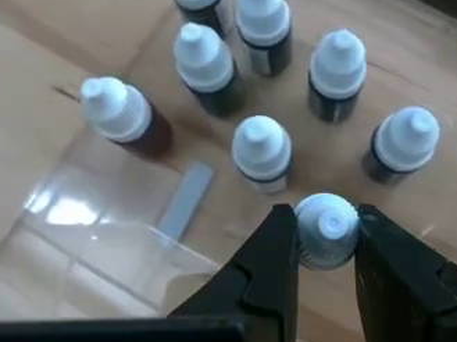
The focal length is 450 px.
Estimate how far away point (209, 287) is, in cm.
6.7
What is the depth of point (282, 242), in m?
0.083
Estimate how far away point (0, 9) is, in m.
0.190
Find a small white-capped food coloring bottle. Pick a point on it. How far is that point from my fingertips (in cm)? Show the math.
Where the fingertips would meet: pixel (330, 221), depth ≈ 10.9 cm
Small white-capped food coloring bottle: pixel (325, 228), depth ≈ 9.4 cm
Forward = object depth - fingertip depth = 9.4 - 10.9 = -1.5 cm
Right of the fingertips ≈ -0.2 cm
Down from the fingertips ≈ -0.1 cm
Distance = sqrt(forward^2 + right^2 + down^2) = sqrt((-1.5)^2 + (-0.2)^2 + (-0.1)^2) = 1.5 cm
